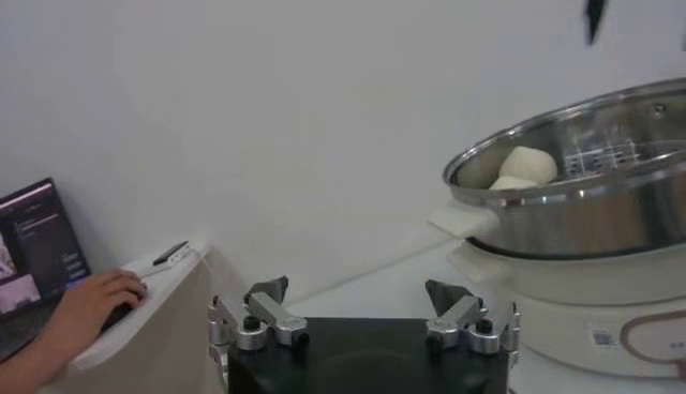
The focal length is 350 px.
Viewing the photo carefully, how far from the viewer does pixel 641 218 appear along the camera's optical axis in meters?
0.281

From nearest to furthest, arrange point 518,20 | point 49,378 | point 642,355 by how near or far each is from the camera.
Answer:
point 642,355
point 49,378
point 518,20

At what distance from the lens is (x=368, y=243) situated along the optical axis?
751 mm

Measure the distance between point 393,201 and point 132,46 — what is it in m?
0.585

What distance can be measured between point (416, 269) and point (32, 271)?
78.7 centimetres

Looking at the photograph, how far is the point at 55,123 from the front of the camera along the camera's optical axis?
0.691m

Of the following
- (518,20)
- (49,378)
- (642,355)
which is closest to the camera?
(642,355)

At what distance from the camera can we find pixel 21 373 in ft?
1.243

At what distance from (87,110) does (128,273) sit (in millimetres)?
376

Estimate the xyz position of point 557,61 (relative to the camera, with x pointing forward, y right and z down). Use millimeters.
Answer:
(647, 395, -253)

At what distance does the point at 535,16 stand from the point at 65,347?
866 millimetres

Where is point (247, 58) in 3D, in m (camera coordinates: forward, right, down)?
(0.661, -0.184, -0.263)

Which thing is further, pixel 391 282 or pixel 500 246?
pixel 391 282

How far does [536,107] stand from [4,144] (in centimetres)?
105.1

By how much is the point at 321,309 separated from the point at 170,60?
1.844 feet

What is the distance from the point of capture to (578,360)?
0.364 metres

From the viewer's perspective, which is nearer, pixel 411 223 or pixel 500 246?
pixel 500 246

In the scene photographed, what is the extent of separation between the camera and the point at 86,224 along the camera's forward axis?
739mm

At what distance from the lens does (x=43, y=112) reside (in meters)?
0.686

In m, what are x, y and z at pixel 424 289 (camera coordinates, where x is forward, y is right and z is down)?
(0.627, 0.143, 0.162)

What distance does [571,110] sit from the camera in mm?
489

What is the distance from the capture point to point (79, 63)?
2.180 feet

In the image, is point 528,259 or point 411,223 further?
point 411,223
